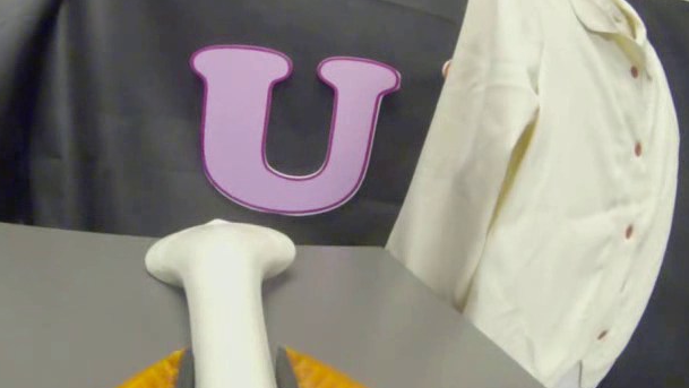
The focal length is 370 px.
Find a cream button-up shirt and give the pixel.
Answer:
(560, 154)

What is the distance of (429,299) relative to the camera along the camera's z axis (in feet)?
0.948

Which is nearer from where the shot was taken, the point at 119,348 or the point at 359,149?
the point at 119,348

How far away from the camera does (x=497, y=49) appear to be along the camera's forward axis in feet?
0.820

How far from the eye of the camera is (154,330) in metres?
0.179

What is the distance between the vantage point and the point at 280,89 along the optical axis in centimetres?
55.2

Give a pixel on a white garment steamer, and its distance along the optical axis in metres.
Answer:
(227,335), 0.143 metres

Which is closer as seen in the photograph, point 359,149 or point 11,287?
point 11,287

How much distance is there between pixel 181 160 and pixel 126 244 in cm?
29.2

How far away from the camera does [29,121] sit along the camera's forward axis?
0.355 metres

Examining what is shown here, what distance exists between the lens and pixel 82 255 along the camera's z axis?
0.245m

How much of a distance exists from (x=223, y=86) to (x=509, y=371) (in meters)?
0.542

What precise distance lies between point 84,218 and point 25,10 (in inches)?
14.05

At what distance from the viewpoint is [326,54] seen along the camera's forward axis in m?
0.550

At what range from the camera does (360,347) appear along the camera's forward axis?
20.4cm

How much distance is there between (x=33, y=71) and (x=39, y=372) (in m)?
0.443

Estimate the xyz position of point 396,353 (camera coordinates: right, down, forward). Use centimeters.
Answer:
(3.7, 10.7, 20.3)

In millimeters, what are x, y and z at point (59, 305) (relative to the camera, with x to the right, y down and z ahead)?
(-172, 83, 170)
